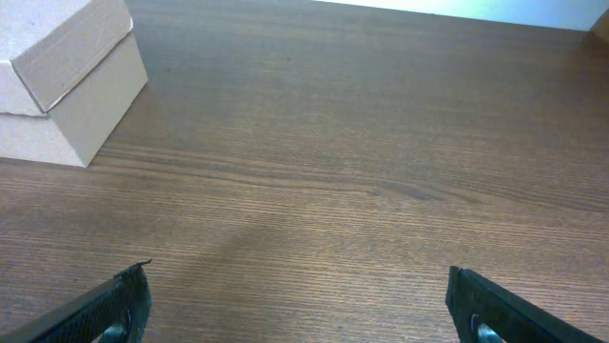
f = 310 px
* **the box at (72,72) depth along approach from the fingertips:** 16.6 cm
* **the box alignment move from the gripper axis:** left 17.3 cm and up 4.2 cm
